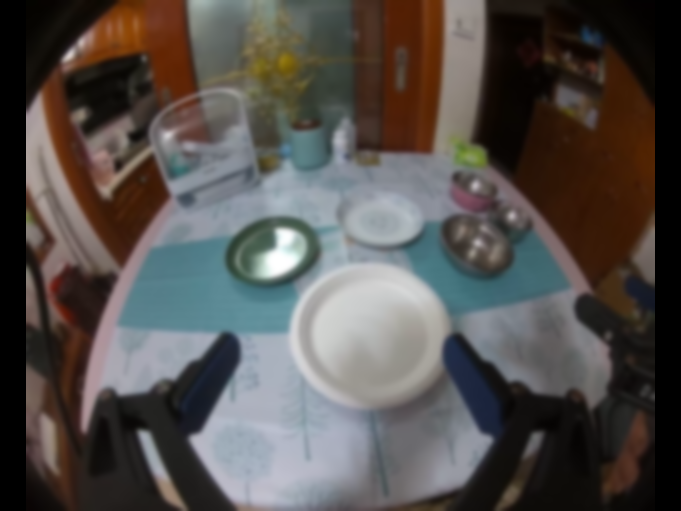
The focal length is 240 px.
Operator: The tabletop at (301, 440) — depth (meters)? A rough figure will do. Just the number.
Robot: 0.24
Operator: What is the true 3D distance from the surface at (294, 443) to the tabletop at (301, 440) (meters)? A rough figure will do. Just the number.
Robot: 0.01
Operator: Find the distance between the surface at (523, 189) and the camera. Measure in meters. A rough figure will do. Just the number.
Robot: 1.69
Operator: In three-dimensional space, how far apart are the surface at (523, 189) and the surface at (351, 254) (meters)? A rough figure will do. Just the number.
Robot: 2.23
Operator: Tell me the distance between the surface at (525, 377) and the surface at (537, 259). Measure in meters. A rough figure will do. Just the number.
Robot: 0.29
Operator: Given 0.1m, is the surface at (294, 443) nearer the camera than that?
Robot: no
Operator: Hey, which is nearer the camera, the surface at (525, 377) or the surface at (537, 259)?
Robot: surface at (525, 377)
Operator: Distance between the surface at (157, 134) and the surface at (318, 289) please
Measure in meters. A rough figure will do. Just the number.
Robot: 0.54
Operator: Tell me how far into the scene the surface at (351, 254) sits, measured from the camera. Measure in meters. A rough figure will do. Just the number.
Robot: 0.44
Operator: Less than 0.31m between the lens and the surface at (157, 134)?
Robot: no
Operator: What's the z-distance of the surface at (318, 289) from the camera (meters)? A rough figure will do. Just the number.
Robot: 0.37
